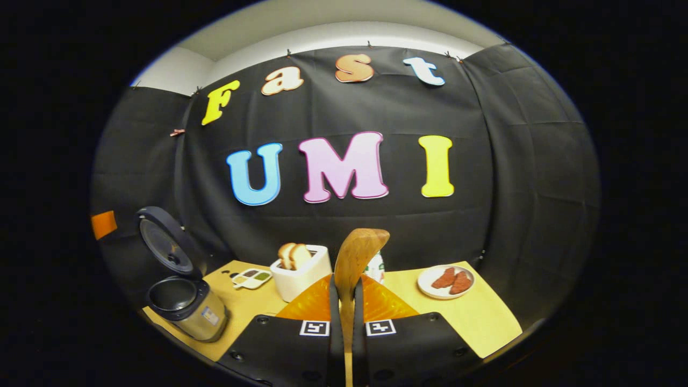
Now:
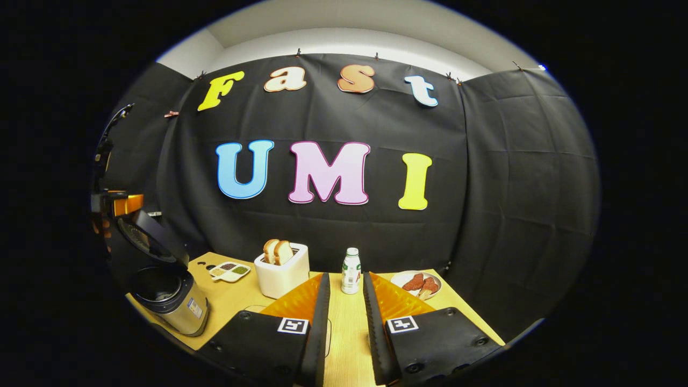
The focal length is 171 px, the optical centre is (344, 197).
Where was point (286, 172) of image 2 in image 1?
[299, 173]
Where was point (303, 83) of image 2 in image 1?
[300, 81]
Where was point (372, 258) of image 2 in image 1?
[399, 254]
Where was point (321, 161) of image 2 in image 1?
[333, 156]
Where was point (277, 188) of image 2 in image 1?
[292, 190]
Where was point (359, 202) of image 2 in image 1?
[379, 195]
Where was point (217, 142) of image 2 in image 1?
[227, 152]
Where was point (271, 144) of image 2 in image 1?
[279, 146]
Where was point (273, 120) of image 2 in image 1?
[277, 122]
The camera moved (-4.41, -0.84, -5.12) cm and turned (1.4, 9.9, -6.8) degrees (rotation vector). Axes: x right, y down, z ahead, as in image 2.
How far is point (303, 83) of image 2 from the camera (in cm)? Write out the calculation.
Same point in image 1: (300, 81)
Lens distortion: too large to triangulate
Depth ≈ 70.7 cm
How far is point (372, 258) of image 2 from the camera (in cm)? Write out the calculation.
Same point in image 1: (399, 254)
Lens distortion: too large to triangulate
Depth ≈ 76.6 cm
